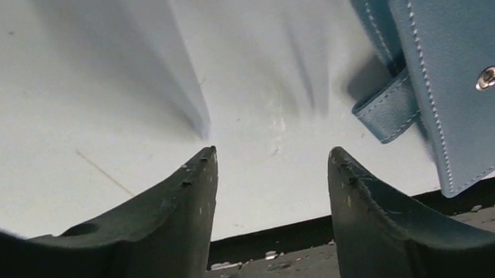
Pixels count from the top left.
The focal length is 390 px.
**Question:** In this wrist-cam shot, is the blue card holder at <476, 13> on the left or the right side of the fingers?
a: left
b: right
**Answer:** b

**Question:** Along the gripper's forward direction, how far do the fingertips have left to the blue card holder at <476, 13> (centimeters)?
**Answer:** 1.3 centimetres

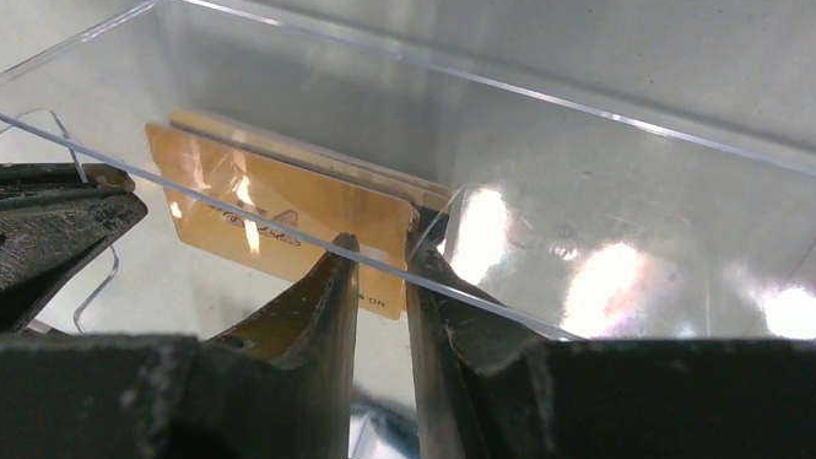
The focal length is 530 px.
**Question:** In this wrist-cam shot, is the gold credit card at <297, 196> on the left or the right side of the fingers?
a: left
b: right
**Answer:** a

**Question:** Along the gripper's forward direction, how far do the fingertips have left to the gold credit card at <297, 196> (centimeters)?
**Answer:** 0.9 centimetres

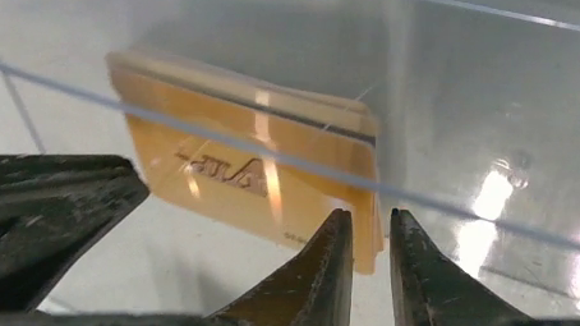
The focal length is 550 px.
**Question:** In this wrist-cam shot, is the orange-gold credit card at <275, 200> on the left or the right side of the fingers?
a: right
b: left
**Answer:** b

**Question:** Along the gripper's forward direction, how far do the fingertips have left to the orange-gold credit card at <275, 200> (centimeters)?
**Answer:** 1.3 centimetres

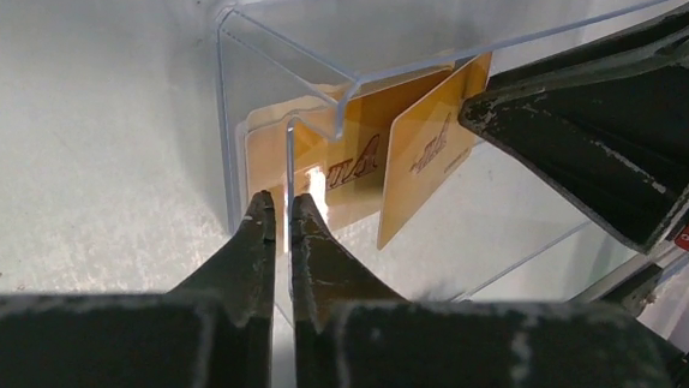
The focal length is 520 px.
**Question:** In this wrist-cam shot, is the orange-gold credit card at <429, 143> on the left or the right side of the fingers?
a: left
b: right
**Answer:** b

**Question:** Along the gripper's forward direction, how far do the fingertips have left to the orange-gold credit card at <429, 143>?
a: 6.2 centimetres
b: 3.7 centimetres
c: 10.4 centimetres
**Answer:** b

